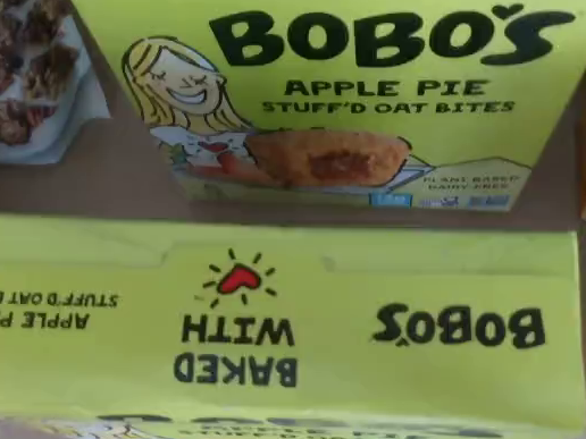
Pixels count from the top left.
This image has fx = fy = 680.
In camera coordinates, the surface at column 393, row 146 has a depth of 26.5 cm.
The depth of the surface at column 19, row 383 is 15.9 cm.
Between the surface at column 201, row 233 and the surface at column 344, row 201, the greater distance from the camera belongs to the surface at column 344, row 201.
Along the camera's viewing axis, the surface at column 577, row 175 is 32.2 cm out.
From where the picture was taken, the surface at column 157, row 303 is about 16.1 cm away.
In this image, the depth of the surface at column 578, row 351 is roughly 14.9 cm.
